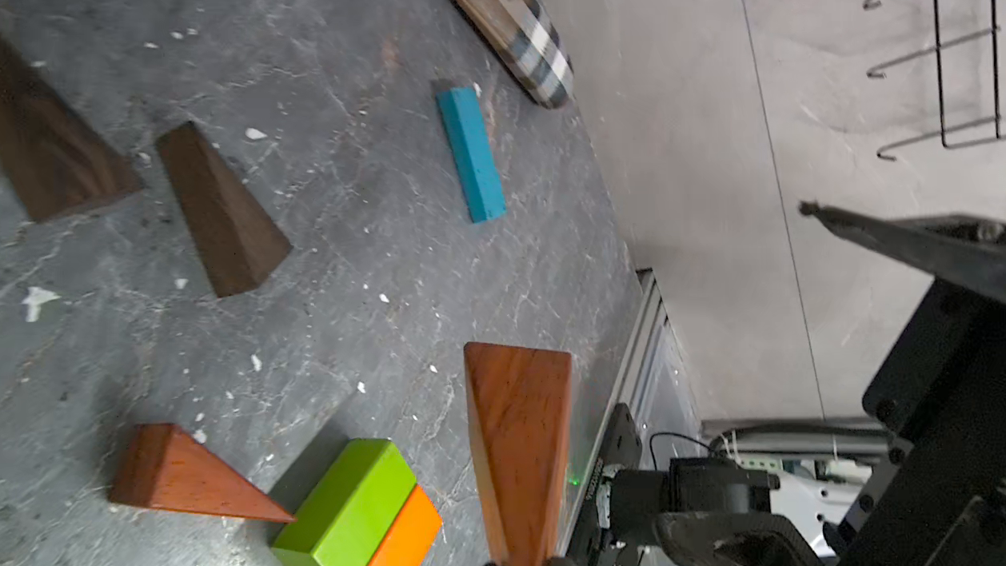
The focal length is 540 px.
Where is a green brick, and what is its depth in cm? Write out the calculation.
Location: (327, 547)
Opposite edges: (313, 491), (383, 538)
Size in pixels = sqrt((383 - 313)^2 + (538 - 491)^2) = 84 px
Physical size ≈ 3.8 cm
Distance from the camera = focal length * physical size / size in pixels = 540 * 3.8 / 84 = 24.4 cm
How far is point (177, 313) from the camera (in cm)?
21.6
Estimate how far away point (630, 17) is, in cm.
57.6
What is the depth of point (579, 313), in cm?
53.0
